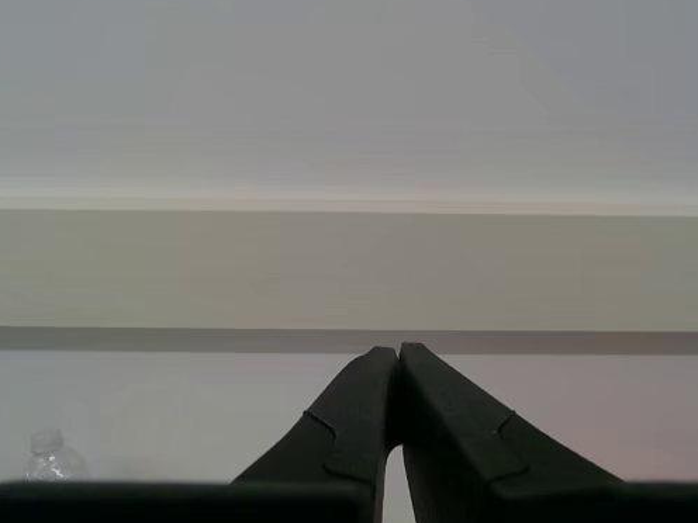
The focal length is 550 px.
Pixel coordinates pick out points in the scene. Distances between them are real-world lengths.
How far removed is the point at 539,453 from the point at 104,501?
49 millimetres

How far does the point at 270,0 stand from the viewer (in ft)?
1.403

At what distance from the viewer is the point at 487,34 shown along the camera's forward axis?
44.0cm

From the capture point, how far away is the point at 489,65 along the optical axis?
444mm

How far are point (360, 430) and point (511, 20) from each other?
447mm

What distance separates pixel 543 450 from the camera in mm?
65

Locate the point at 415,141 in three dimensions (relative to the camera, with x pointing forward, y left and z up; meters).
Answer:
(0.461, -0.055, 0.100)

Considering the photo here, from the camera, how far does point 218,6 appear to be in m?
0.428

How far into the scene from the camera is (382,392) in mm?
79

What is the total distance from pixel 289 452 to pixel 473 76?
1.423ft

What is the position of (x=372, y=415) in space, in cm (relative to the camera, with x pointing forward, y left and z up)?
(7.1, -0.3, -2.0)

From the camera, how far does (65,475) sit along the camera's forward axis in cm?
47.8

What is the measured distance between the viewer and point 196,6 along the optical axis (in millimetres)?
427

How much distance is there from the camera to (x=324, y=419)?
0.227ft

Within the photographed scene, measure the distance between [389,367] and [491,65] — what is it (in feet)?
1.342

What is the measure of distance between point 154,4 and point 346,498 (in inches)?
18.68

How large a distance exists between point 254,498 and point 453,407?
0.153 ft

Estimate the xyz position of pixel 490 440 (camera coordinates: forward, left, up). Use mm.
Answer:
(65, -17, -21)
